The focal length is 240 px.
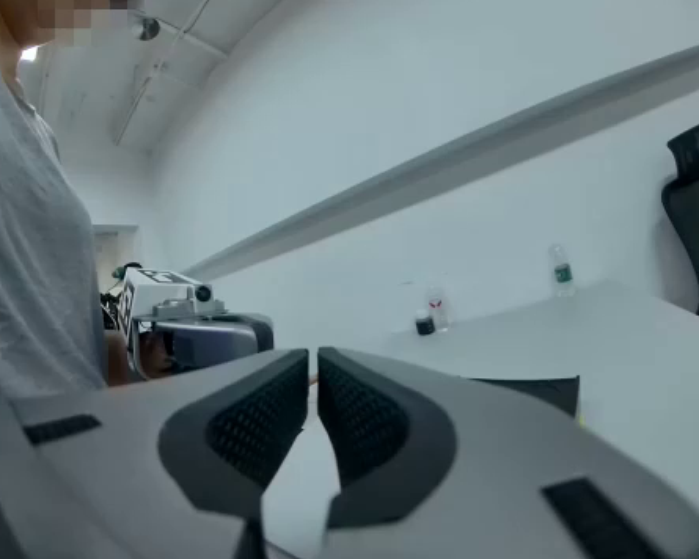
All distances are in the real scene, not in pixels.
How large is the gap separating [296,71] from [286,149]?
1.605ft

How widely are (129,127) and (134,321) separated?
2.82 metres

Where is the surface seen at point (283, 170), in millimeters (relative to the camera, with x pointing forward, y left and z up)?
(1138, 344, 580)

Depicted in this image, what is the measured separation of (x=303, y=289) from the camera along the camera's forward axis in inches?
54.47

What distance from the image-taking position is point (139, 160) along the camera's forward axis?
180.3cm

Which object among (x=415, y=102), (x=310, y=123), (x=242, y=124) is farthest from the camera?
(x=242, y=124)

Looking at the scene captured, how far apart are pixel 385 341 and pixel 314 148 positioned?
1026 mm

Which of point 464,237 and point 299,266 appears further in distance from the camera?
point 299,266

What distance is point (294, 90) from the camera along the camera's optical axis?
1.02 m

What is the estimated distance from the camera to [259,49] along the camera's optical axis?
3.434 feet

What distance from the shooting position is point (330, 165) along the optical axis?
1.03 m

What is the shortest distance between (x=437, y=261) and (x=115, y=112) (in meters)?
3.18

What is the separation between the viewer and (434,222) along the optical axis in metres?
1.03

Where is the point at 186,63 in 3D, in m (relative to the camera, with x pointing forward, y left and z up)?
(1.109, 1.265, 1.696)

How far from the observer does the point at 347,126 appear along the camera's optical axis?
0.95 m

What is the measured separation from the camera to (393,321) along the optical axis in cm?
119.4

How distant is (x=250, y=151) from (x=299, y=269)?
79.2 cm

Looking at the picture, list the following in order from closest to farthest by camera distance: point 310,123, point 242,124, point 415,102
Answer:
1. point 415,102
2. point 310,123
3. point 242,124

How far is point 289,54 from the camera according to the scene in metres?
0.98

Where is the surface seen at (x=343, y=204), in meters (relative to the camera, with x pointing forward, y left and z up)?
(1.177, 0.026, 0.380)

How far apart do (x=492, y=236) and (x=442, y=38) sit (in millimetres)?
886

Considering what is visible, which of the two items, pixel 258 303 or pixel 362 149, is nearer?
pixel 362 149

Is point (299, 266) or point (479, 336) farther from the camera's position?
point (299, 266)
